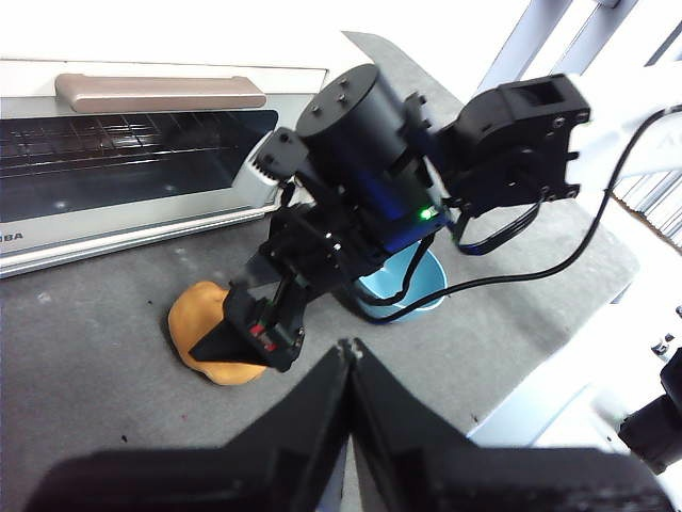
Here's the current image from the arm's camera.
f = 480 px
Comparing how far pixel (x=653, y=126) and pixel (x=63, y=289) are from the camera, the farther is pixel (x=63, y=289).
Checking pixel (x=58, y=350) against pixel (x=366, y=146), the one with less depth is pixel (x=366, y=146).
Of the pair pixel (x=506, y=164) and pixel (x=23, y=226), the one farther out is pixel (x=23, y=226).
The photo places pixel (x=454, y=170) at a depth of 31 cm.
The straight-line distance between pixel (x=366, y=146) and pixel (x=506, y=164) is 9 cm.
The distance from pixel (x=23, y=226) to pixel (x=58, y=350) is 10 cm.
